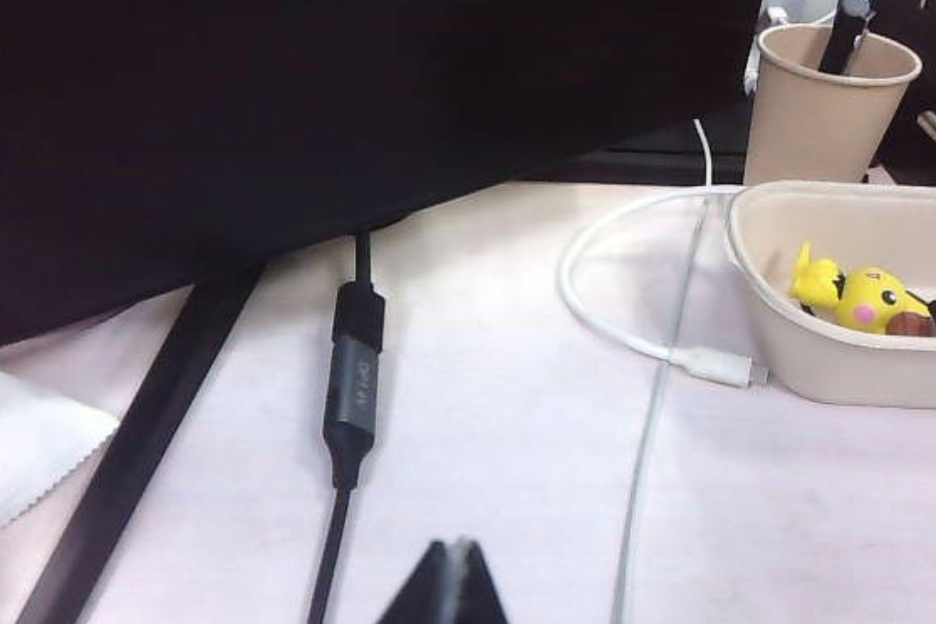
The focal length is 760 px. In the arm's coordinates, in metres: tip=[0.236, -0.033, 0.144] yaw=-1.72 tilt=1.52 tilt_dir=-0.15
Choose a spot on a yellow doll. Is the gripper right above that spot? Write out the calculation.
Yellow doll: at (858, 294)
Spot straight below the gripper: below the picture
Gap right in the picture ~ 0.151 m
Gap up in the picture ~ 0.208 m
Picture right, in the arm's axes = (cos(yaw), sin(yaw)) = (cos(-1.72), sin(-1.72)) = (-0.149, -0.989)
Picture up, in the arm's axes = (-sin(yaw), cos(yaw)) = (0.989, -0.149)
Move = gap right * picture right + gap up * picture up = 0.151 * (-0.149, -0.989) + 0.208 * (0.989, -0.149) = (0.183, -0.180) m
Target = tip + move = (0.236, -0.033) + (0.183, -0.180) = (0.419, -0.213) m
Distance to move = sqrt(0.183**2 + (-0.180)**2) = 0.257 m
Lined up (within 0.02 m)? 0.257 >= 0.02, so no
